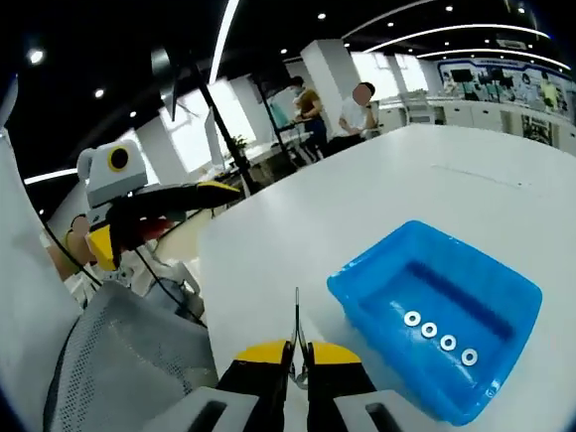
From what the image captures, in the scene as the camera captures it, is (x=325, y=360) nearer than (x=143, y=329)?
Yes

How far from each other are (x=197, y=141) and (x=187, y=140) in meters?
0.210

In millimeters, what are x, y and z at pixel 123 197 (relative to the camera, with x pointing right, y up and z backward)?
(-185, 27, -183)

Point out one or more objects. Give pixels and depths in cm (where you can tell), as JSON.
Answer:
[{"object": "tweezers", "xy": [298, 331]}, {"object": "container", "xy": [373, 303], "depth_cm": 18.8}]

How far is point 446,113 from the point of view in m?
1.779

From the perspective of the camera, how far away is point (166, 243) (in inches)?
134.93

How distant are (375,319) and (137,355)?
0.836ft

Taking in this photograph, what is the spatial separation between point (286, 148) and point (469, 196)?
6.082 feet

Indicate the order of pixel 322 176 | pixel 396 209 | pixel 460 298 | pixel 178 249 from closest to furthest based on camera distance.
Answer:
pixel 460 298
pixel 396 209
pixel 322 176
pixel 178 249

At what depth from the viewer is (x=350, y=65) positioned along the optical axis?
126.35 inches

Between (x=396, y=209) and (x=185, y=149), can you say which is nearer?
(x=396, y=209)

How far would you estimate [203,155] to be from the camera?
151.61 inches

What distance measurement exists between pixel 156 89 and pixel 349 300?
4112 millimetres

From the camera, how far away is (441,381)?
88mm

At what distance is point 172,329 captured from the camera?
0.678ft

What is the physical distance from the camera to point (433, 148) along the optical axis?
0.515 m

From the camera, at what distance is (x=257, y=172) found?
111.98 inches

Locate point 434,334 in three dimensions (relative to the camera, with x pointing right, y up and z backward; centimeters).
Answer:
(12.7, -9.8, -12.6)
